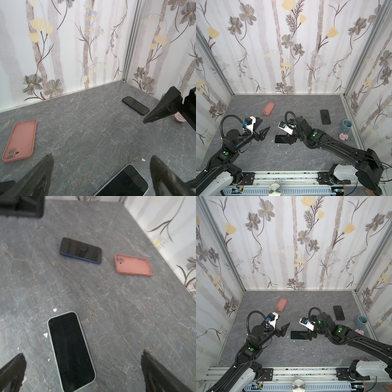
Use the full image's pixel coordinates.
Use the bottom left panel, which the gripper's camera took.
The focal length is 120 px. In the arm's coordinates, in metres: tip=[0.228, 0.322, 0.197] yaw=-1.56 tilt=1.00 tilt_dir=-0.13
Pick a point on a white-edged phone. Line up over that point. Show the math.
White-edged phone: at (70, 338)
Spot straight below the gripper: (62, 363)
Gap right in the picture ≈ 0.014 m
Gap up in the picture ≈ 0.049 m
Picture right, in the arm's axes = (cos(yaw), sin(yaw)) = (cos(-1.56), sin(-1.56)) = (0.011, -1.000)
Picture up, in the arm's axes = (-sin(yaw), cos(yaw)) = (1.000, 0.011)
Move = gap right × picture right + gap up × picture up = 0.014 × (0.011, -1.000) + 0.049 × (1.000, 0.011) = (0.049, -0.013) m
New position = tip + move = (0.228, 0.322) + (0.049, -0.013) = (0.277, 0.309) m
Distance to move = √(0.049² + (-0.013)²) = 0.051 m
Already lined up (within 0.02 m)? 0.051 ≥ 0.02, so no
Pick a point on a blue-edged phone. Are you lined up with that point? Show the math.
Blue-edged phone: at (80, 251)
Spot straight below the gripper: (62, 363)
Gap right in the picture ≈ 0.038 m
Gap up in the picture ≈ 0.317 m
Picture right, in the arm's axes = (cos(yaw), sin(yaw)) = (cos(-1.56), sin(-1.56)) = (0.011, -1.000)
Picture up, in the arm's axes = (-sin(yaw), cos(yaw)) = (1.000, 0.011)
Move = gap right × picture right + gap up × picture up = 0.038 × (0.011, -1.000) + 0.317 × (1.000, 0.011) = (0.317, -0.035) m
New position = tip + move = (0.228, 0.322) + (0.317, -0.035) = (0.545, 0.287) m
Distance to move = √(0.317² + (-0.035)²) = 0.319 m
Lined up (within 0.02 m)? 0.319 ≥ 0.02, so no
